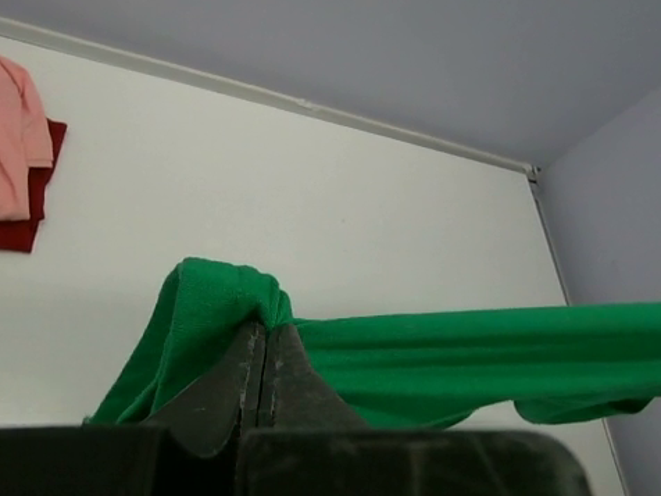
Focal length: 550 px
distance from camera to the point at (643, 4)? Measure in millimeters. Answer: roughly 830 mm
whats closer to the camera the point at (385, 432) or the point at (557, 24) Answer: the point at (385, 432)
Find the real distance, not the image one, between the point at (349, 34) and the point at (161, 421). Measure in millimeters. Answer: roughly 814 mm
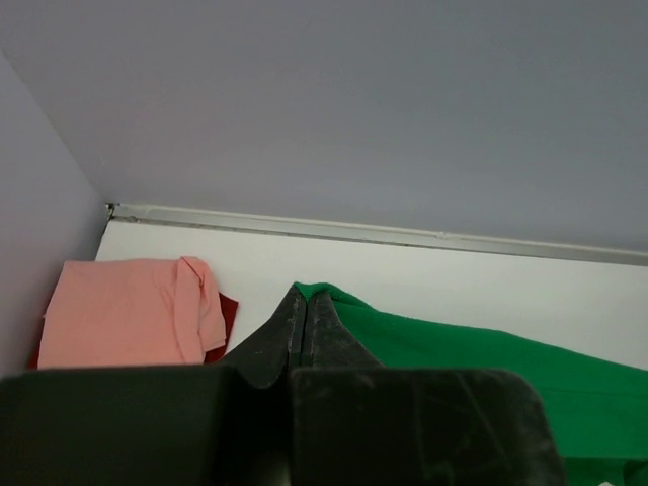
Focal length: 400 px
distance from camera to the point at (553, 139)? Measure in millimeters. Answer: roughly 528 mm
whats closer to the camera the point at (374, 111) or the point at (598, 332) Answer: the point at (374, 111)
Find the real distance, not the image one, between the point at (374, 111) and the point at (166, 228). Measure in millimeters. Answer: roughly 407 mm
